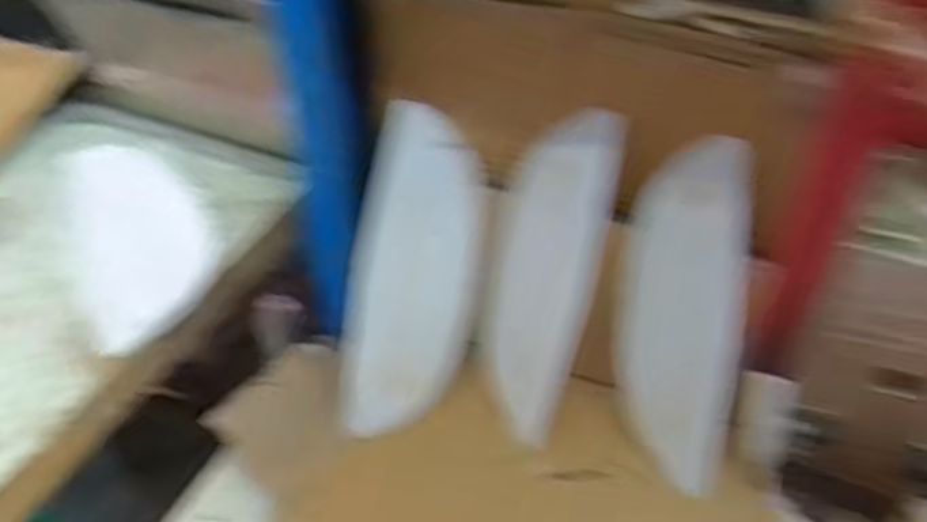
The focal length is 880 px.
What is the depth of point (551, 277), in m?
0.555
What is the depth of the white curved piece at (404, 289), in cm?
58.5
